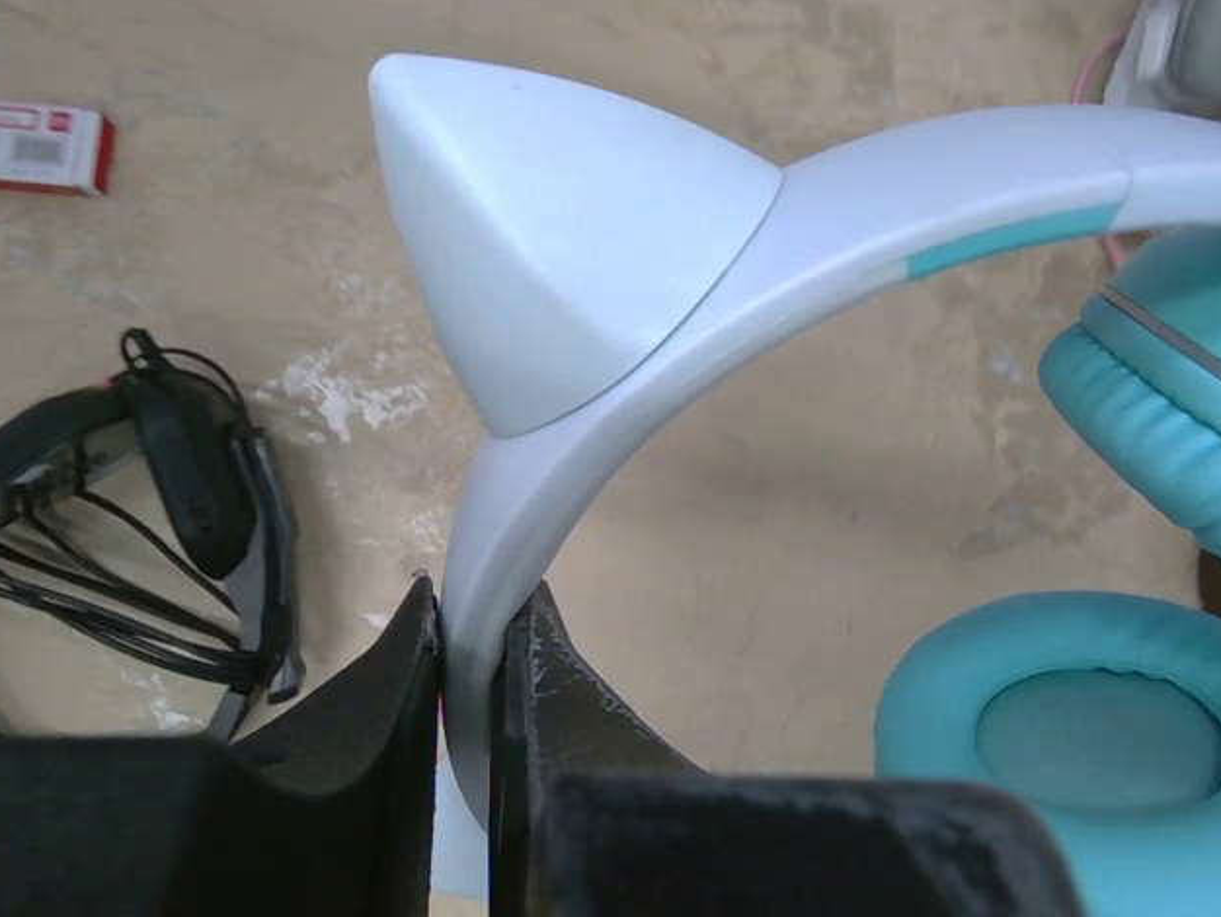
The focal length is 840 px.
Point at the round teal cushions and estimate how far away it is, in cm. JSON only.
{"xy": [1102, 742], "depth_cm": 16.9}
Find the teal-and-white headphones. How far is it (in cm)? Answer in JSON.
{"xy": [634, 293], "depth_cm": 9.4}
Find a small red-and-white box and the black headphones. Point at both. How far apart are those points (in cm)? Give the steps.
Small red-and-white box: pixel (20, 143), depth ≈ 38.7 cm
Black headphones: pixel (88, 547), depth ≈ 38.3 cm
Difference in the image plane ≈ 19.1 cm
Depth difference = 38.7 − 38.3 = 0.4 cm
Straight-line distance = √(difference in the image plane² + depth difference²) = √(19.1² + 0.4²) = 19.1 cm
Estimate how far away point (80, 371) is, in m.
0.39
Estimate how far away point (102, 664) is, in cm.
37.9
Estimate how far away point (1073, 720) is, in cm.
17.3
